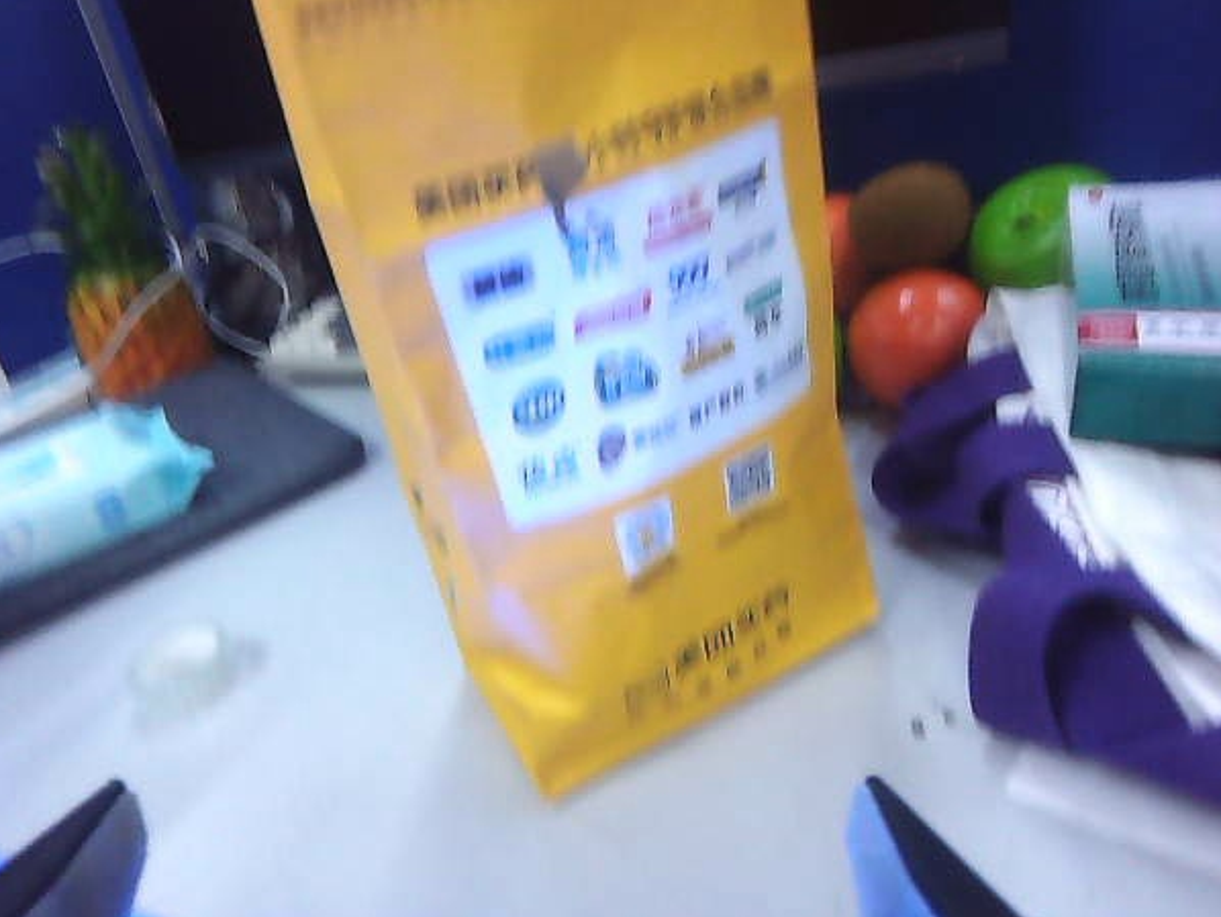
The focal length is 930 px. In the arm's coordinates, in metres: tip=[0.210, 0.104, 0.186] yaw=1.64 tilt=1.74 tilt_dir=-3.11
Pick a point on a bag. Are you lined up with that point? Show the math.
Bag: at (556, 143)
Where the gripper would land, going straight down: below the image
Offset right in the image ≈ 0.008 m
Offset up in the image ≈ 0.166 m
Image right, in the arm's axes = (cos(yaw), sin(yaw)) = (cos(1.64), sin(1.64)) = (-0.069, 0.998)
Image up, in the arm's axes = (-sin(yaw), cos(yaw)) = (-0.998, -0.069)
Move = offset right * image right + offset up * image up = 0.008 * (-0.069, 0.998) + 0.166 * (-0.998, -0.069) = (-0.166, -0.003) m
Goal = tip + move = (0.210, 0.104) + (-0.166, -0.003) = (0.044, 0.101) m
Distance to move = sqrt((-0.166)^2 + (-0.003)^2) = 0.166 m
Lined up (within 0.02 m)? 0.166 >= 0.02, so no
